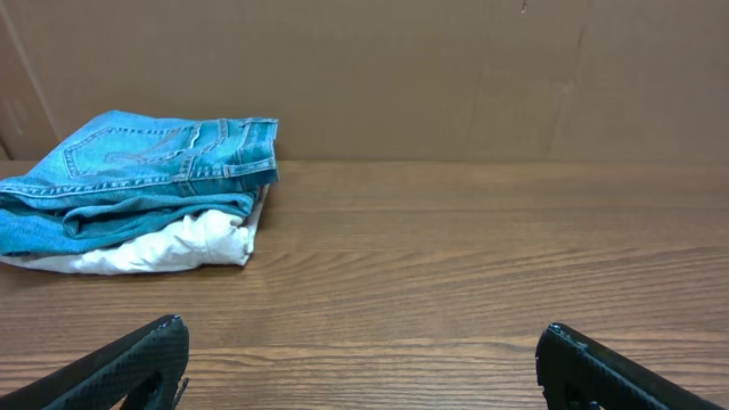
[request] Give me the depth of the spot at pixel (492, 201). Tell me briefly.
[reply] 50.8 centimeters from the camera.
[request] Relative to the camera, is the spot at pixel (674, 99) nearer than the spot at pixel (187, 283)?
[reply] no
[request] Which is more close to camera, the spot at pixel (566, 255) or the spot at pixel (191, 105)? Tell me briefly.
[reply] The spot at pixel (566, 255), I think.
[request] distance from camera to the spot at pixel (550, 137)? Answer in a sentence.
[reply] The depth is 62.5 centimeters.
